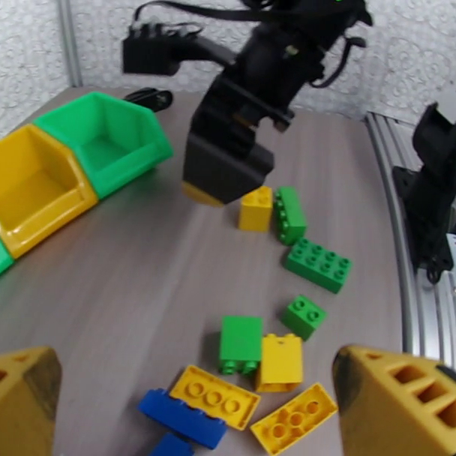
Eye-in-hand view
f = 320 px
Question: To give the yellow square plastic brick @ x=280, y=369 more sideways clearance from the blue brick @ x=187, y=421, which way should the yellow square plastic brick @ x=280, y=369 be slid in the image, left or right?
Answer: Right

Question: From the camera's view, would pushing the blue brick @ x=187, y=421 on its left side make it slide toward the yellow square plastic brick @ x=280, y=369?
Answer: Yes

